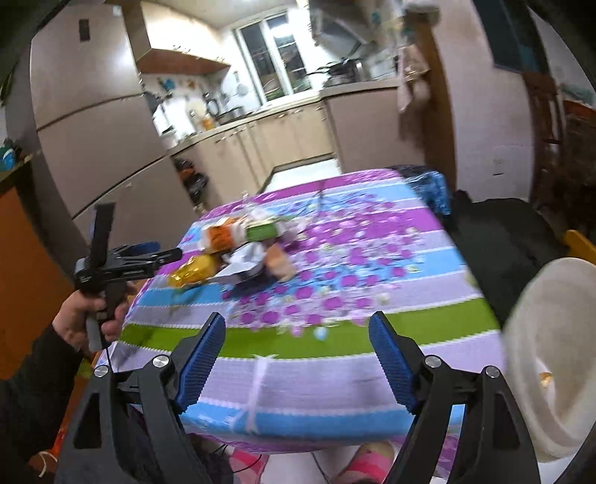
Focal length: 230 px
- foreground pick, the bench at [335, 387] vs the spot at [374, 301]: bench at [335, 387]
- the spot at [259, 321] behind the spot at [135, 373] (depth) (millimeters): 212
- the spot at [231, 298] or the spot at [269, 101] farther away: spot at [269, 101]
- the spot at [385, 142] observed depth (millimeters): 1111
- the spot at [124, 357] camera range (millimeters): 275
